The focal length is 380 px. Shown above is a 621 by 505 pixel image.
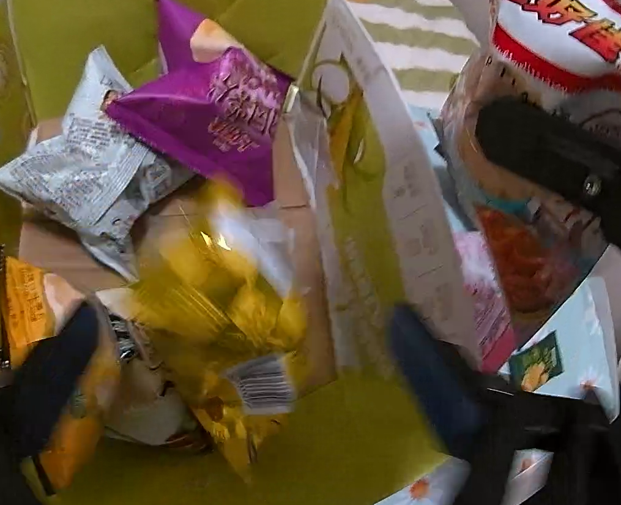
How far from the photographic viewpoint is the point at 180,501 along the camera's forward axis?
0.147 metres

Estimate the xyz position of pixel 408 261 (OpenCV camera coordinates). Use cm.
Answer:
(5.8, 0.6, 21.7)

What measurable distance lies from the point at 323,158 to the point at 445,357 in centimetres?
22.9

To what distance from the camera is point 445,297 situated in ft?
0.625

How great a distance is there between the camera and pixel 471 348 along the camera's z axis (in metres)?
0.174

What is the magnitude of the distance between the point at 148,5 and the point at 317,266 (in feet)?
0.773

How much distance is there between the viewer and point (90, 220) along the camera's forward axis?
190 mm

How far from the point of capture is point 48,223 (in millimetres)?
224

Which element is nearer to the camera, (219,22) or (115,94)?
(115,94)

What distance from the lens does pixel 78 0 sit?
0.179 meters

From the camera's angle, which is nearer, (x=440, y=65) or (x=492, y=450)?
(x=492, y=450)

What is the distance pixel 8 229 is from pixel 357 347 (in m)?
0.258

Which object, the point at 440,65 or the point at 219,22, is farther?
the point at 440,65

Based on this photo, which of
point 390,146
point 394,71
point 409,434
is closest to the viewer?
point 409,434

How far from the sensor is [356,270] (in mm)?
263

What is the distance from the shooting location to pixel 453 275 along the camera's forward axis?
186mm

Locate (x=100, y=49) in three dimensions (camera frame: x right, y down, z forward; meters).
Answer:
(-0.144, -0.141, 0.206)

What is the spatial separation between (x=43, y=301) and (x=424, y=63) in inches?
32.95

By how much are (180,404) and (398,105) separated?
0.210m

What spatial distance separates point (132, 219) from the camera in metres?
0.211

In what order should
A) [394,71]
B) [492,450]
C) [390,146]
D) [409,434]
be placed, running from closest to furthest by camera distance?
[492,450]
[409,434]
[390,146]
[394,71]

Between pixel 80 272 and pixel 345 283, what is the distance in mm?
188

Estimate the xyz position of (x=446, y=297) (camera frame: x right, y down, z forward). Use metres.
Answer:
(0.072, 0.025, 0.190)
